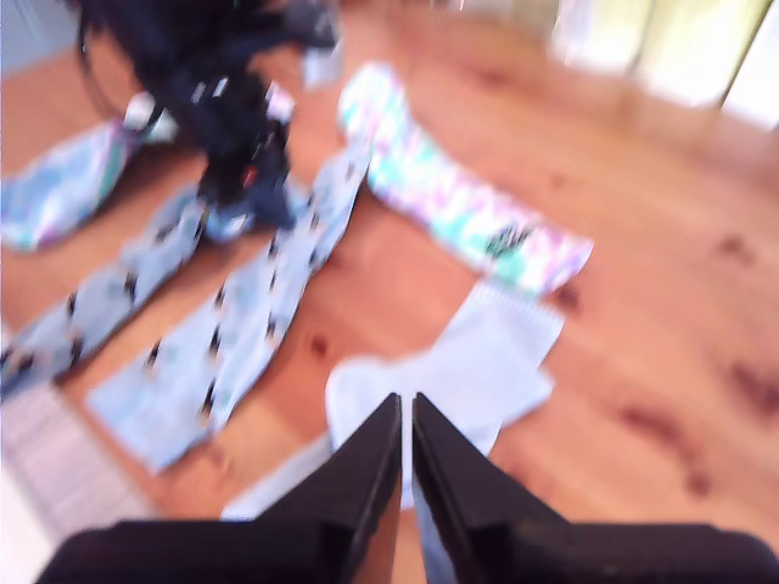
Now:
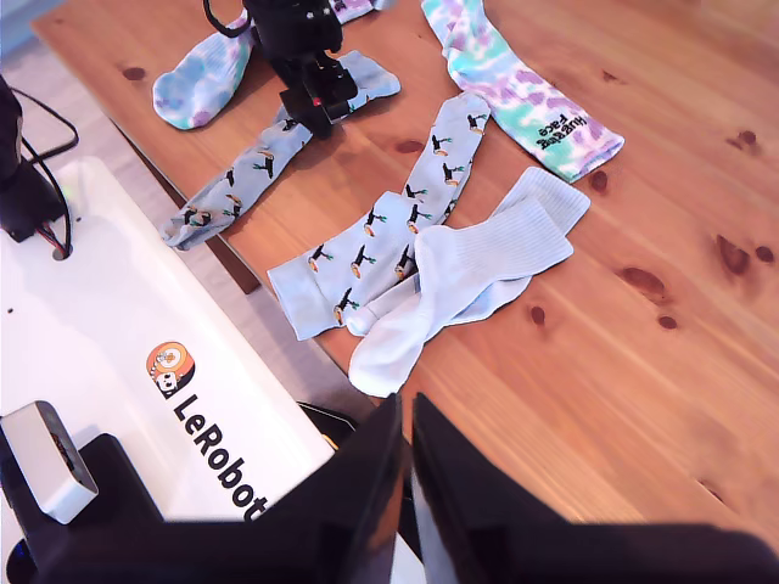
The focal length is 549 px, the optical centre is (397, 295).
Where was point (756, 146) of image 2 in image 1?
[746, 255]
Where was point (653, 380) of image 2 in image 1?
hidden
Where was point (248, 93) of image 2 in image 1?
[124, 203]
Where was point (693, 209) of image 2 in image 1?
[691, 330]
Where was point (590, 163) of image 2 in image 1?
[554, 278]
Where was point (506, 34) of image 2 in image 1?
[438, 138]
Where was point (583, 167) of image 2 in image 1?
[546, 283]
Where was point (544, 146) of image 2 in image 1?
[494, 259]
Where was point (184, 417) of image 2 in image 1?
out of view
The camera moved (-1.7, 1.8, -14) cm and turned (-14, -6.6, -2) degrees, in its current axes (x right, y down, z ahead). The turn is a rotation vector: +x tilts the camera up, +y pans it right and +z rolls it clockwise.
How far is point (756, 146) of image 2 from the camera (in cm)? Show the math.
In image 1: (746, 255)
Lens distortion: small
With the camera's turn undone = (746, 255) rotated by (14, 6.6, 2) degrees = (867, 120)
Shift in x = 867 − 756 = 111 px
Pixels from centre = 867 − 397 = 470 px
Depth = (focal length × move right − pixels from centre × move ahead) / shift = (549 × (-1.7) − 470 × (-14)) / 111 = (-933.3 − (-6580)) / 111 = 5646.7 / 111 = 50.9 cm
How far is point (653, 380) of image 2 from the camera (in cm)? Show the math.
In image 1: hidden, so can't triangulate
Depth by eye ≈ 42.7 cm
